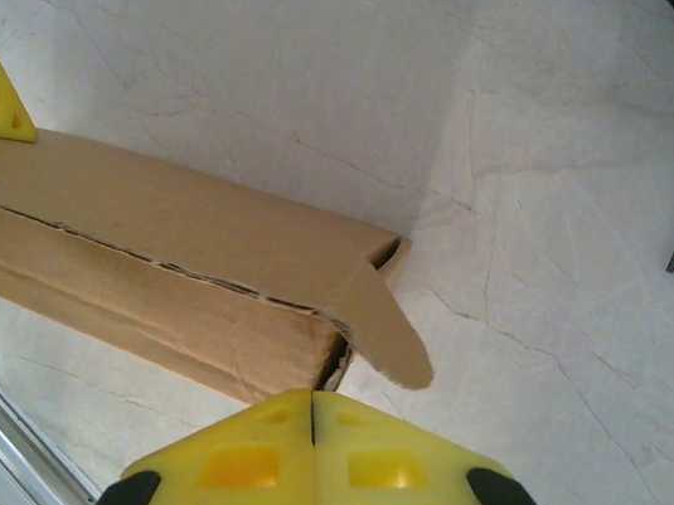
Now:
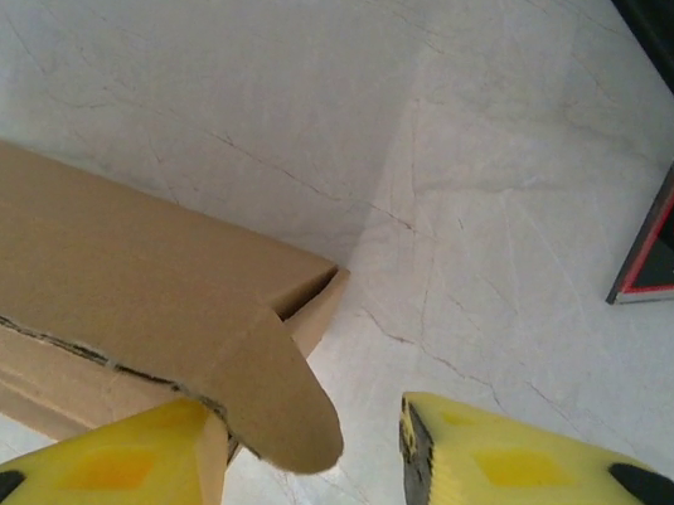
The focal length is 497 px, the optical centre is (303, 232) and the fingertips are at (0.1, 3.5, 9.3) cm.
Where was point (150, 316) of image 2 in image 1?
[279, 265]
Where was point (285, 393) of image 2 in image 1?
[388, 324]
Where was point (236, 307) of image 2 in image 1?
[341, 259]
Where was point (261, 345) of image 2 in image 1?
[365, 287]
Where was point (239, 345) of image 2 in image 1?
[351, 286]
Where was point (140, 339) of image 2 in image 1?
[277, 280]
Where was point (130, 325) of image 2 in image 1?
[266, 271]
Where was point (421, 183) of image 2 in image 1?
[479, 167]
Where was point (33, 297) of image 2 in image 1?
[188, 252]
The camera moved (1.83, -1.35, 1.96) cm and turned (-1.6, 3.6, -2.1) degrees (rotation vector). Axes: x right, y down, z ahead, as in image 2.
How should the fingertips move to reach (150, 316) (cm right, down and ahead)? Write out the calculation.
Same point in image 1: (279, 265)
Lens distortion: small
With the camera's turn undone = (279, 265) rotated by (1.6, -3.6, 2.1) degrees = (247, 250)
Parallax in x = 247 − 150 = 97 px
Pixels from centre = 247 − 303 = -56 px
Depth = (focal length × move right − pixels from centre × move ahead) ÷ parallax = (497 × 1.83 − (-56) × 1.96) ÷ 97 = (909.51 − (-109.76)) ÷ 97 = 1019.27 ÷ 97 = 10.5 cm
Right of the camera = (x − centre x) × depth ÷ focal length = (150 − 303) × 10.5 ÷ 497 = -3.2 cm
Down from the camera = (y − centre y) × depth ÷ focal length = (316 − 232) × 10.5 ÷ 497 = 1.8 cm
From the fingertips = (right, down, depth) − fingertips = (-3.2, 1.8, 10.5) − (0.1, 3.5, 9.3) = (-3.3, -1.7, 1.2) cm
Would closing now pinch that exact spot? no
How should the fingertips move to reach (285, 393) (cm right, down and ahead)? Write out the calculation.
Same point in image 1: (388, 324)
Lens distortion: small
With the camera's turn undone = (388, 324) rotated by (1.6, -3.6, 2.1) degrees = (353, 311)
Parallax in y = 311 − 393 = -82 px
Pixels from centre = 311 − 232 = 79 px
Depth = (focal length × move down − pixels from centre × move ahead) ÷ parallax = (497 × (-1.35) − 79 × 1.96) ÷ (-82) = (-670.95 − 154.84) ÷ (-82) = -825.79 ÷ (-82) = 10.1 cm
Right of the camera = (x − centre x) × depth ÷ focal length = (285 − 303) × 10.1 ÷ 497 = -0.4 cm
Down from the camera = (y − centre y) × depth ÷ focal length = (393 − 232) × 10.1 ÷ 497 = 3.3 cm
From the fingertips = (right, down, depth) − fingertips = (-0.4, 3.3, 10.1) − (0.1, 3.5, 9.3) = (-0.5, -0.2, 0.8) cm
Would closing now pinch that exact spot? maybe
